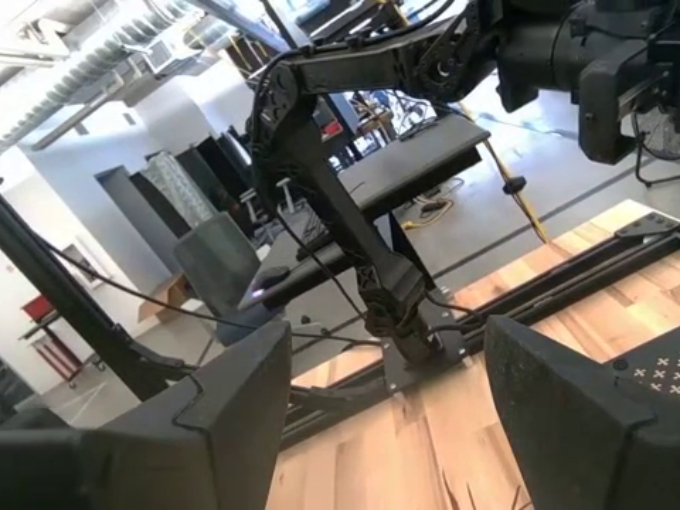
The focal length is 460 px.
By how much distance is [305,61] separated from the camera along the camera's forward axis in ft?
1.517

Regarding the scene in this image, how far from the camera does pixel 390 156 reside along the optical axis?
1.397 meters

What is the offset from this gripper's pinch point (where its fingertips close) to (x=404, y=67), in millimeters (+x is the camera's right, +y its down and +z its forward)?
(41, -177, 277)

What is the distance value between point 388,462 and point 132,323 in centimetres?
522.9

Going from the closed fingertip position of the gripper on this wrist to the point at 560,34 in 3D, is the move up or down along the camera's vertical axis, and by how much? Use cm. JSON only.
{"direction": "up", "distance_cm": 16.5}

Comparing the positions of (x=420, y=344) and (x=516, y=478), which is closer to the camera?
(x=516, y=478)

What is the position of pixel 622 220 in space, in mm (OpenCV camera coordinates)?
(433, -53, 691)

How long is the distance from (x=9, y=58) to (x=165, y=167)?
155.6 cm

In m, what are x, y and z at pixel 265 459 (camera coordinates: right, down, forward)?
(-0.013, 0.036, 0.082)

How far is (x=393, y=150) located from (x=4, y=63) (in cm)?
380.6

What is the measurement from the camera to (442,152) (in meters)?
1.096

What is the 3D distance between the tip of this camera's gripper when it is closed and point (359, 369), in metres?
0.673

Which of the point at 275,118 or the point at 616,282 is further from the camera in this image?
the point at 616,282

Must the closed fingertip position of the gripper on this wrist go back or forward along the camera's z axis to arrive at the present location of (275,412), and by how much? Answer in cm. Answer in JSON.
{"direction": "back", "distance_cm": 2.2}

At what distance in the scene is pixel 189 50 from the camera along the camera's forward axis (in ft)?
16.182

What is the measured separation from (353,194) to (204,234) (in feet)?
5.677

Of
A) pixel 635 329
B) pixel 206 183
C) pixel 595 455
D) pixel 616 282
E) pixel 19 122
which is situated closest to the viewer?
pixel 595 455

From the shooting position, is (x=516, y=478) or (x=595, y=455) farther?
(x=516, y=478)

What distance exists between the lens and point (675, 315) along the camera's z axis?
493 millimetres

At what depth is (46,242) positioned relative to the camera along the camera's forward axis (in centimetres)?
61.8

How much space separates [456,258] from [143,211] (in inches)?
153.89

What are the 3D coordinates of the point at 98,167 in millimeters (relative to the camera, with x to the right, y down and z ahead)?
(-2666, -962, 5121)

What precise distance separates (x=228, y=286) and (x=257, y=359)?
2.616 meters

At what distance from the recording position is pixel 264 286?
49.06 inches

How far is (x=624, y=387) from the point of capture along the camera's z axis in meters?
0.069

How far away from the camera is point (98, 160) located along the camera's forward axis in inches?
201.25

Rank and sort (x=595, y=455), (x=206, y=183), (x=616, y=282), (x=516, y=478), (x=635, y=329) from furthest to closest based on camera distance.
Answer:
(x=206, y=183)
(x=616, y=282)
(x=635, y=329)
(x=516, y=478)
(x=595, y=455)
